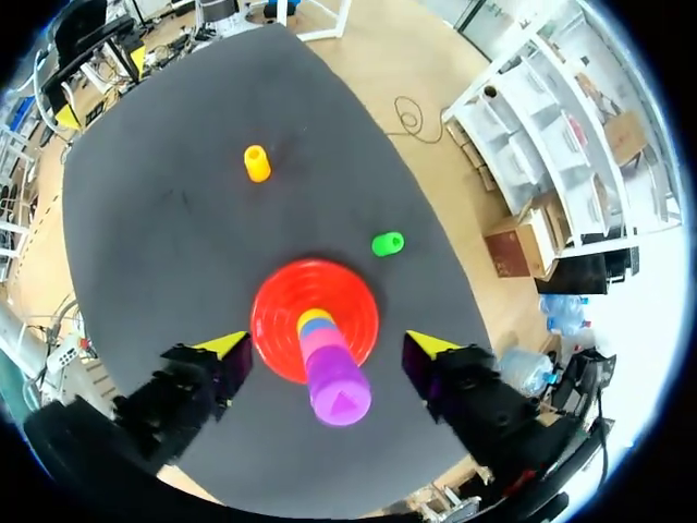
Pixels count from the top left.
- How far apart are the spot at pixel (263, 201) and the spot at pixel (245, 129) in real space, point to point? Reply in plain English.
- The spot at pixel (263, 201) and the spot at pixel (245, 129) are 13.6 centimetres apart.
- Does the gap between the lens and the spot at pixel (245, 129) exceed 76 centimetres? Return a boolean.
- False
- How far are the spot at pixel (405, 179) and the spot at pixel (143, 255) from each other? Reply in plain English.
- The actual distance between the spot at pixel (405, 179) and the spot at pixel (143, 255) is close to 44.4 centimetres.
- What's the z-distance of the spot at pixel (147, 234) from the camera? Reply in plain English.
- The spot at pixel (147, 234) sits 27.4 centimetres from the camera.
